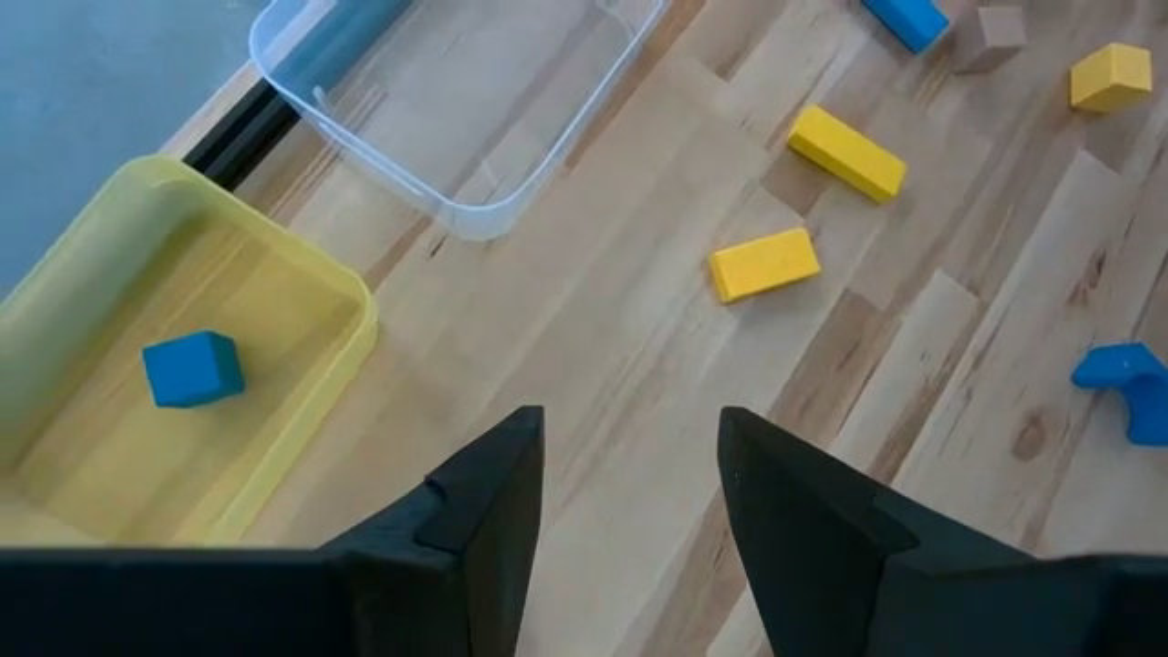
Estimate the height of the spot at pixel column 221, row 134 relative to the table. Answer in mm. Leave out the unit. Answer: 20
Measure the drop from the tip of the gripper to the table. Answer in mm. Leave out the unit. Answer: 222
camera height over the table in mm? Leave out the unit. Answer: 331
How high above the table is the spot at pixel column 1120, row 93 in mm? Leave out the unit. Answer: 21
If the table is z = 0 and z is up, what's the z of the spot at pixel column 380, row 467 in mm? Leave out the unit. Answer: 0
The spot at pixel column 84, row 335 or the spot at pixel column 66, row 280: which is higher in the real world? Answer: spot at pixel column 66, row 280
